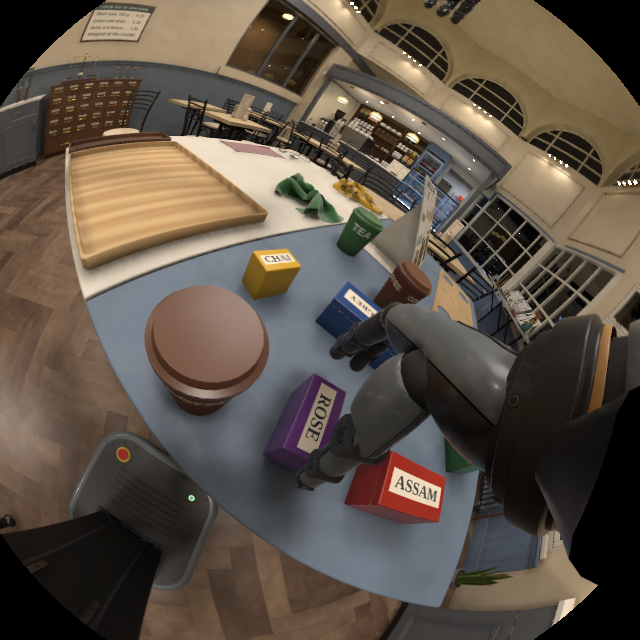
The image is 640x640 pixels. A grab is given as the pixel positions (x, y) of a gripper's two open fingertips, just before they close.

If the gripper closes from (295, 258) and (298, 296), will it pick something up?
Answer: No

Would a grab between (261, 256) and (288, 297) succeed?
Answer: Yes

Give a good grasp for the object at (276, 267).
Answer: [[239, 270], [297, 279]]

